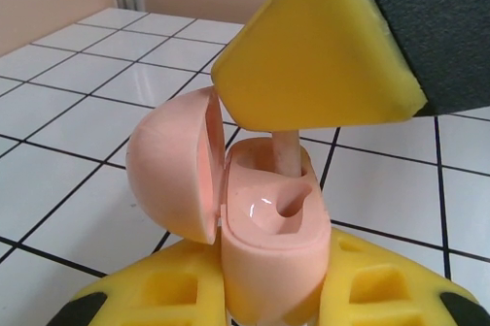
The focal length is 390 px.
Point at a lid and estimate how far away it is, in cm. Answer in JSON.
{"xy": [176, 147], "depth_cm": 6.4}
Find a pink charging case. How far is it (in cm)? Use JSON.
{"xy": [273, 249], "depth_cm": 6.2}
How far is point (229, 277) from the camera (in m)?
0.067
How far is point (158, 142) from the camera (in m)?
0.066
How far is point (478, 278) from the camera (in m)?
0.259
